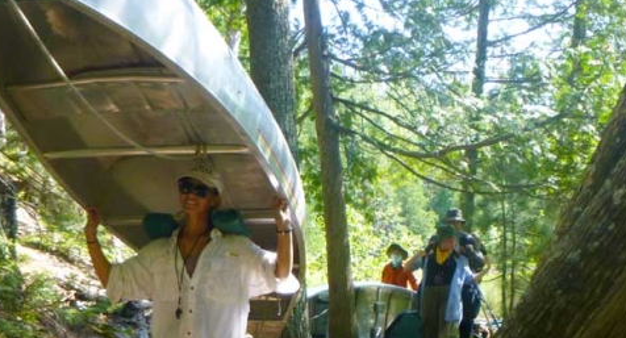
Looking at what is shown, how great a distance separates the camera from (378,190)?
50.3ft

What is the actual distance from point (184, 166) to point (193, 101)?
1.04 metres

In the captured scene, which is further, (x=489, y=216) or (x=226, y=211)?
(x=489, y=216)

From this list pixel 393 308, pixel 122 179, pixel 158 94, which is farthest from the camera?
pixel 393 308

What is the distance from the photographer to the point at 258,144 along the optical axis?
5186 mm

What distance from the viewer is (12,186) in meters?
8.05

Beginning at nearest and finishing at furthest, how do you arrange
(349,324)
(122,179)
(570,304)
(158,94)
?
(570,304), (158,94), (122,179), (349,324)

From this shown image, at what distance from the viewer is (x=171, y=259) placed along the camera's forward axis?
5252 mm

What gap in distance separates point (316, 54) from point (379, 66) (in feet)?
3.88

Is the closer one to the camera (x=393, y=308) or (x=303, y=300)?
(x=303, y=300)

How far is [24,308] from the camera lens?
27.2ft

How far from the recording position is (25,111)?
560 centimetres

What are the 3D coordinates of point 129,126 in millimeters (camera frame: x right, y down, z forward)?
(-1089, -250, 5734)

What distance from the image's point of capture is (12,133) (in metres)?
8.57

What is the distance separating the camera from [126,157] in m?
6.19

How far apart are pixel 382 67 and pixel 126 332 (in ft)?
15.9

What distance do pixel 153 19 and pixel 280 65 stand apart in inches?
217

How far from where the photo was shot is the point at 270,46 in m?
9.61

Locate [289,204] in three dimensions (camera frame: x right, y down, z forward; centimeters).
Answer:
(-13, 20, 554)

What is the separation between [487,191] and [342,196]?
1836mm

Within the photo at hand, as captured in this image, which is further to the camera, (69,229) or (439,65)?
(439,65)

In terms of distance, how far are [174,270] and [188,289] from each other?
0.56ft

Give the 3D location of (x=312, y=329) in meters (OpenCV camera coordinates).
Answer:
(-0.01, 2.22, 13.56)
